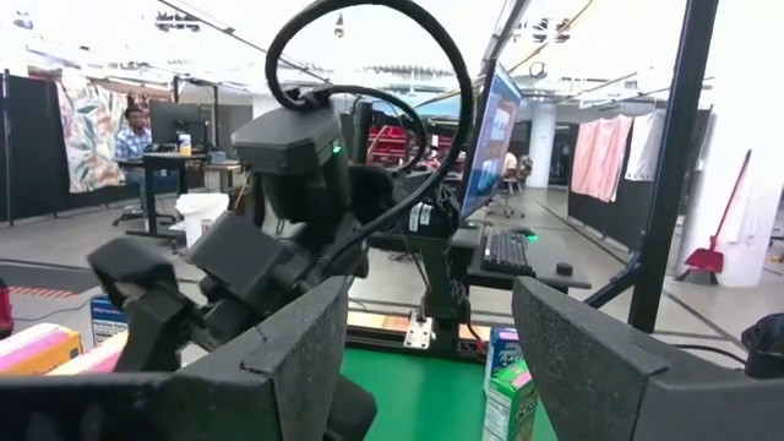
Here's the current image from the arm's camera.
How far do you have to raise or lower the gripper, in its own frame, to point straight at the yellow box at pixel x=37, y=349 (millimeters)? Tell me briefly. It's 128 millimeters down.
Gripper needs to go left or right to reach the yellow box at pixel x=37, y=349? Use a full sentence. The lateral correction needed for the yellow box at pixel x=37, y=349 is to the left.
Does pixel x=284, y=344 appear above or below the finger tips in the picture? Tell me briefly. Pixel x=284, y=344 appears below the finger tips in the picture.
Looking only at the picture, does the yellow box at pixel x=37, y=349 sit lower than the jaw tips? Yes.
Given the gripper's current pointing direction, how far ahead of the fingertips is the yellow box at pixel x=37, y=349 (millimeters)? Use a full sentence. Projected onto the approach axis, the distance from the fingertips to the yellow box at pixel x=37, y=349 comes to 140 millimeters.
